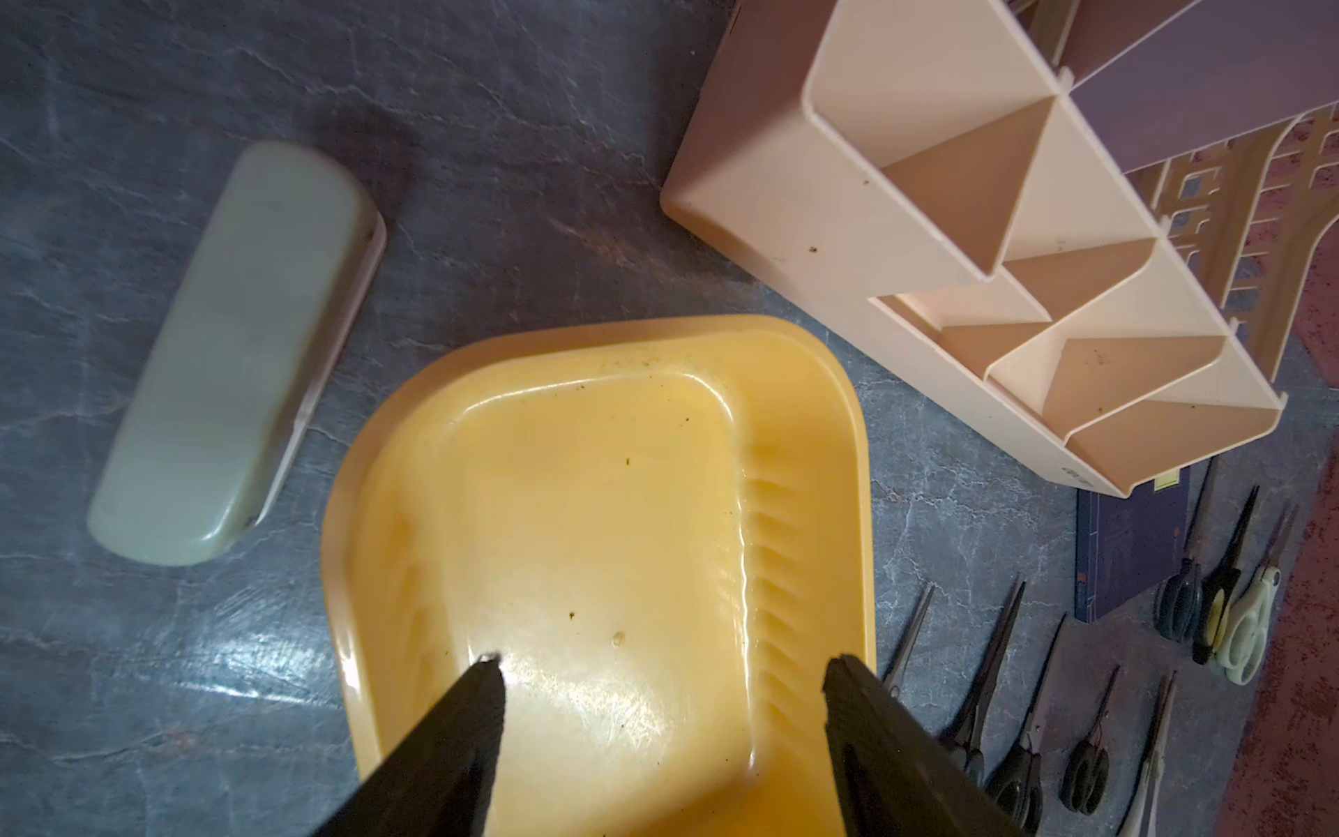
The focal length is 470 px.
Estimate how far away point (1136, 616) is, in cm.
41.0
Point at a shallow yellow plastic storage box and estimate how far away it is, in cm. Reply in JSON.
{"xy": [597, 510], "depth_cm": 19.7}
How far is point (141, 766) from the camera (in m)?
0.145
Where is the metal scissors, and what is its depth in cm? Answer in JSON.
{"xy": [1015, 780], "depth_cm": 33.7}
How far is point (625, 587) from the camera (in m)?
0.206
